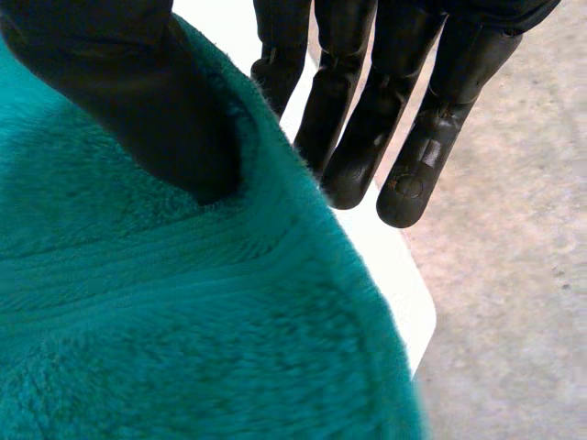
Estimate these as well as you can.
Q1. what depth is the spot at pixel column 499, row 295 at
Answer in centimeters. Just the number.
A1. 61.1

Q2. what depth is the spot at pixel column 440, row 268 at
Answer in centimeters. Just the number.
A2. 65.5

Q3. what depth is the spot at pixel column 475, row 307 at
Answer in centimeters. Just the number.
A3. 64.0

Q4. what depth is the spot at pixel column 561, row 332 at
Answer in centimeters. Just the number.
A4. 57.4

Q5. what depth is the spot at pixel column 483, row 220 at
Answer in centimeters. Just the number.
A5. 59.2

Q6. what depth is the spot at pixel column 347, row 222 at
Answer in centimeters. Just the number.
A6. 55.5

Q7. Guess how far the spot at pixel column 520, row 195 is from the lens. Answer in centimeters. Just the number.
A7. 55.1

